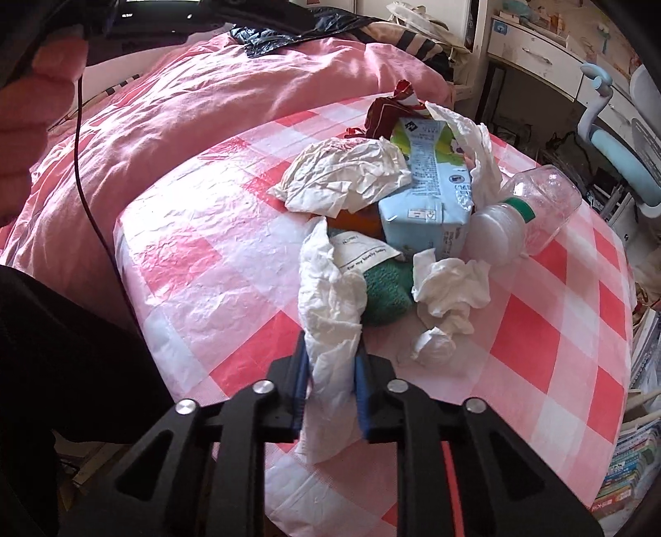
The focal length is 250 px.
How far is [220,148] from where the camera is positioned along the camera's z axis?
237 millimetres

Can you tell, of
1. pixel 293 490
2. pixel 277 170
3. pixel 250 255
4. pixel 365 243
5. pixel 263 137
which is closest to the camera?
pixel 293 490

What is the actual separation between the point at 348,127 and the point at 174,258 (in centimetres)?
24.4

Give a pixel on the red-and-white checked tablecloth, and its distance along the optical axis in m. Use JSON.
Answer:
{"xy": [537, 338], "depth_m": 0.126}

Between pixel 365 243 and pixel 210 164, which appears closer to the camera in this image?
pixel 365 243

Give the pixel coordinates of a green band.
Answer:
(533, 215)

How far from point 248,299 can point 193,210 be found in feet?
0.340

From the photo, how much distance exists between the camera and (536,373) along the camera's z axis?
0.370ft

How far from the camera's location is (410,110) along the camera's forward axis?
0.164 m

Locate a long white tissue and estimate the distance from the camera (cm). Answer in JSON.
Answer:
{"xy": [330, 305], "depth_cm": 10.2}

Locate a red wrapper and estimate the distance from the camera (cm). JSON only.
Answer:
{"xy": [388, 110], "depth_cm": 16.9}

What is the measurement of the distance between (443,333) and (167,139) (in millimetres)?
329

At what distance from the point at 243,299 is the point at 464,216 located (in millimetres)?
129

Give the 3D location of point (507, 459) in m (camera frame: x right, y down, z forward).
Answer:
(0.047, 0.049, 0.042)

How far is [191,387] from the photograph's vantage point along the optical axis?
109 mm

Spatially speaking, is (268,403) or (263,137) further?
(263,137)

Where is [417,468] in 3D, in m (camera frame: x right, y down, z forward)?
(0.020, 0.044, 0.044)

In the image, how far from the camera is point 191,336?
4.91 inches

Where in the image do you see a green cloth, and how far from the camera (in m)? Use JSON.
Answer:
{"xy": [388, 289], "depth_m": 0.119}

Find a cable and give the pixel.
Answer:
(86, 206)

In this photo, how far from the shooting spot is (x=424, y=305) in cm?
13.0

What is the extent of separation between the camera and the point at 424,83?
417 millimetres

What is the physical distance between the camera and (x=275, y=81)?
0.957 feet
